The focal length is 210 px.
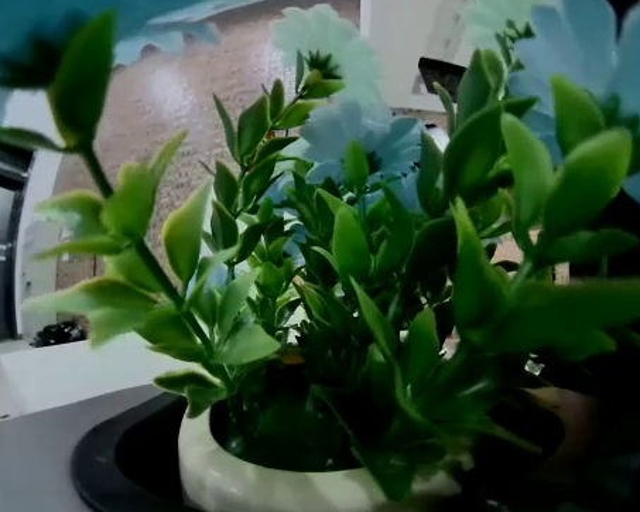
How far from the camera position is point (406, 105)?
1.731 meters

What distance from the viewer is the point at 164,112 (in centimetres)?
208.3

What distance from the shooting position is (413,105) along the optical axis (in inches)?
67.82

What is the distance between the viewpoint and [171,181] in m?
1.906

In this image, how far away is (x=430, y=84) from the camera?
1.675 m

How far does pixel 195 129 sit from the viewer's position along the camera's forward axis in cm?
196.5

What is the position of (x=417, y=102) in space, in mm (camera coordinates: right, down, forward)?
(906, -1492, 1713)

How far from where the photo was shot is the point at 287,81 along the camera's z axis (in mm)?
1924

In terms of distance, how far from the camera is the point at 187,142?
1.954m

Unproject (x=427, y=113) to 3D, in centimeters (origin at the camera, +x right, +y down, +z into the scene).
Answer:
(99.6, -137.6, 171.1)

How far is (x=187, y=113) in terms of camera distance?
2.021 meters
